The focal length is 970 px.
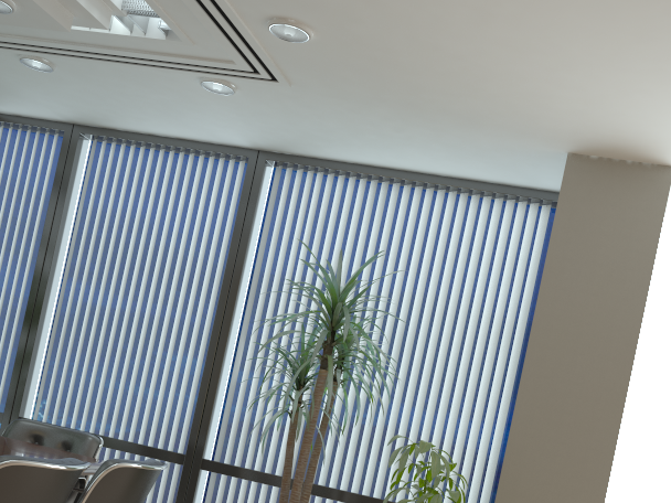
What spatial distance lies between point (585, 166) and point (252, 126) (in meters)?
2.24

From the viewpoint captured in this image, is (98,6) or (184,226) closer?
(98,6)

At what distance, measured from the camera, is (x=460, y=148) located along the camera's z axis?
6.17m

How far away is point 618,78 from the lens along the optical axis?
4.65m

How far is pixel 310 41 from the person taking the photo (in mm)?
5049

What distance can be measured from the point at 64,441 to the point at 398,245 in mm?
2637

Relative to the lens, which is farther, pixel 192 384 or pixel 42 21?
pixel 192 384

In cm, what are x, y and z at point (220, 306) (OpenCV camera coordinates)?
(-83, 39, 706)

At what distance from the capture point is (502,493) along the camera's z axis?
5445 millimetres

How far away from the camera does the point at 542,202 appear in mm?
6711

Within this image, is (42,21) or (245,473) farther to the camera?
(245,473)

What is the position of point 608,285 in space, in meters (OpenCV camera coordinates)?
(1.56, 0.19, 5.57)

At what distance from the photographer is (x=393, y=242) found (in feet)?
22.9

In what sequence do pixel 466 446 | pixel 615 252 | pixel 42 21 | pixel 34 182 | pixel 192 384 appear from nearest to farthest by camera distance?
pixel 42 21 → pixel 615 252 → pixel 466 446 → pixel 192 384 → pixel 34 182

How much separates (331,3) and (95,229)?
11.9 ft

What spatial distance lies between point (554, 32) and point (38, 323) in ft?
15.3

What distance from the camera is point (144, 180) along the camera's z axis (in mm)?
7584

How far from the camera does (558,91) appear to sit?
495cm

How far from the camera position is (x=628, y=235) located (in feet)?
18.4

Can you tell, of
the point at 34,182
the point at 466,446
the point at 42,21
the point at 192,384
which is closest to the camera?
the point at 42,21

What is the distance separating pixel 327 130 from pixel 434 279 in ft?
4.15

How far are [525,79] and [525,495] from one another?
227cm

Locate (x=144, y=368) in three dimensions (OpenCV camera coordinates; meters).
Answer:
(-1.43, 0.87, 7.25)
